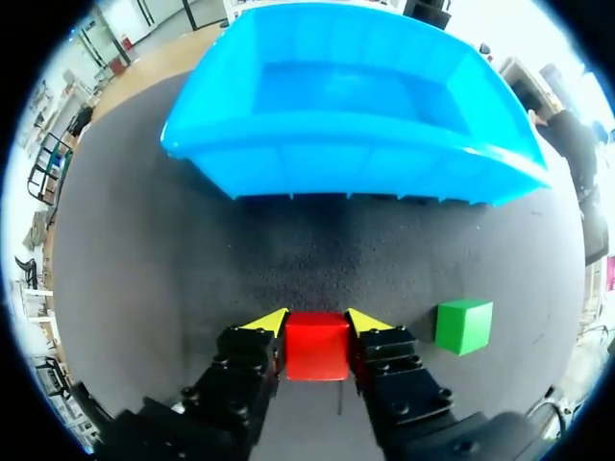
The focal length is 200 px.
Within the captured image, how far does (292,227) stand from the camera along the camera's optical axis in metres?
0.119

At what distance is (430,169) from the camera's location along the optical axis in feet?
0.264

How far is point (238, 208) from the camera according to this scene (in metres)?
0.121

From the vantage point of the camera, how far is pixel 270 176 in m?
0.092

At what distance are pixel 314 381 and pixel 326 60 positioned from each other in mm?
261

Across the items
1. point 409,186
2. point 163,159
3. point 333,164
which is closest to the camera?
point 333,164

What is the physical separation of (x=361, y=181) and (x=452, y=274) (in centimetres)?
9.2

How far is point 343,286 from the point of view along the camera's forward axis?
0.113 m

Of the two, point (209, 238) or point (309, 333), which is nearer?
point (309, 333)

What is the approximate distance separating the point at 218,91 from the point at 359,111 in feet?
0.340

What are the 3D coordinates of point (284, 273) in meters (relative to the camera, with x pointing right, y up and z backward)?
(-0.018, -0.022, -0.114)

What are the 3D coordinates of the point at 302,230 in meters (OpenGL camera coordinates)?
(-0.009, 0.003, -0.119)

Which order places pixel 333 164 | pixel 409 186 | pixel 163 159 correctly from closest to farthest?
pixel 333 164 < pixel 409 186 < pixel 163 159

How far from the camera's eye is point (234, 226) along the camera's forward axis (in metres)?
0.119

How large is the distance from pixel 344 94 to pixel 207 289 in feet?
0.579

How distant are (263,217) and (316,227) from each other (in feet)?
0.107

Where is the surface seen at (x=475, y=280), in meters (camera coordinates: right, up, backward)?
(0.120, -0.035, -0.116)

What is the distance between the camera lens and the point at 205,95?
63 millimetres

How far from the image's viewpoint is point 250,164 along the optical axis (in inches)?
3.08

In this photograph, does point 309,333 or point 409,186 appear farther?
point 409,186

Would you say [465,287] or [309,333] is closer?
[309,333]

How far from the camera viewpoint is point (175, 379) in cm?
9.5

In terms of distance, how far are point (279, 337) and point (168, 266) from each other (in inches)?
3.72
